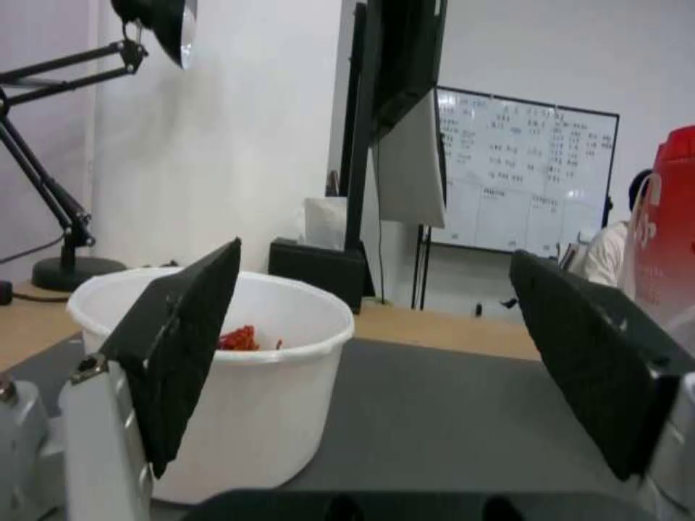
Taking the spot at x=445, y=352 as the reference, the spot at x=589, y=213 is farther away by 2.42 meters.
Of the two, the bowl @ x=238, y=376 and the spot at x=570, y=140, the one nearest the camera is the bowl @ x=238, y=376.
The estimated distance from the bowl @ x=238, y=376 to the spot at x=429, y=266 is 3.00 meters.
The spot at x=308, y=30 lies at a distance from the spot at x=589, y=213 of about 3.11 meters.
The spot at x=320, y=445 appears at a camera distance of 0.33 meters.
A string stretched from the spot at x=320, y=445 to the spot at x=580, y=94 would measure 3.51 meters.
